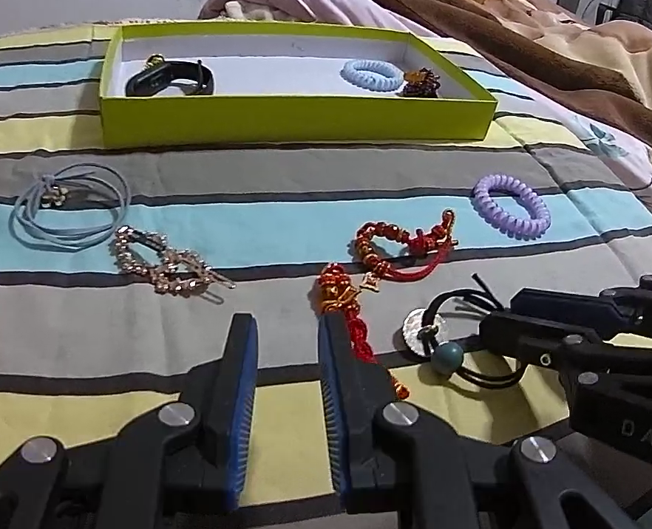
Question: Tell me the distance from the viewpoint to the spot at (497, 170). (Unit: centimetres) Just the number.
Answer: 30.1

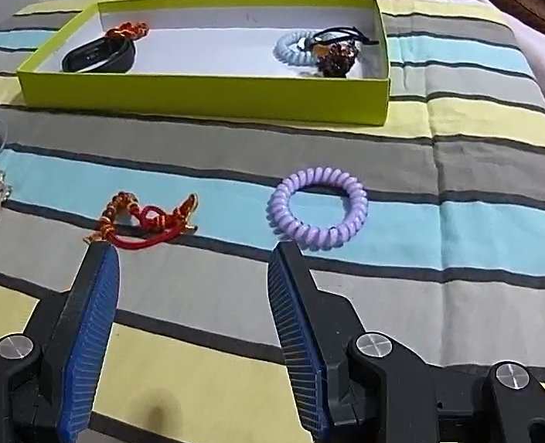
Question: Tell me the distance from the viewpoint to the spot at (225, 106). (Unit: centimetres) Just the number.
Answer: 30.7

